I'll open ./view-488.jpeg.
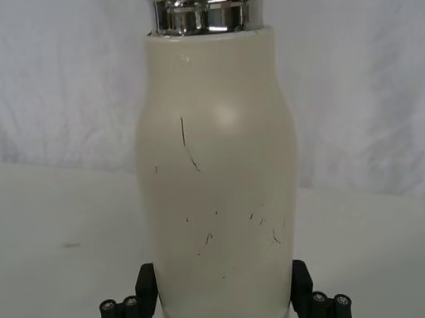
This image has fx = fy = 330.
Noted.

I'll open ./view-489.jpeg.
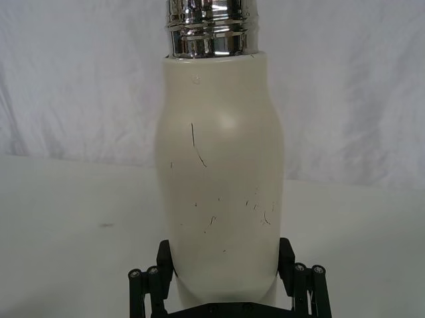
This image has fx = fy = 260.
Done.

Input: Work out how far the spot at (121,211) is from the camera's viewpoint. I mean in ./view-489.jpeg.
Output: 37.3 cm
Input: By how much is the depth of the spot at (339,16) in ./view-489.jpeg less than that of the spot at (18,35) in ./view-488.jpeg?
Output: 14.6 cm
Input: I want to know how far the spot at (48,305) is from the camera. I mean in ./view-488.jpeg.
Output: 26.7 cm
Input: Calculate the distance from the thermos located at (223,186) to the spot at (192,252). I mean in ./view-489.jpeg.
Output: 4.7 cm
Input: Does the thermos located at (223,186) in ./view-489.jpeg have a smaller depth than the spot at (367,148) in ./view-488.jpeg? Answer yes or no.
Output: Yes
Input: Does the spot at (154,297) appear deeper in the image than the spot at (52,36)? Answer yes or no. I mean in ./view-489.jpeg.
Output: No
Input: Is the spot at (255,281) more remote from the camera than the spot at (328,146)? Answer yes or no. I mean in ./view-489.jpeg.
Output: No
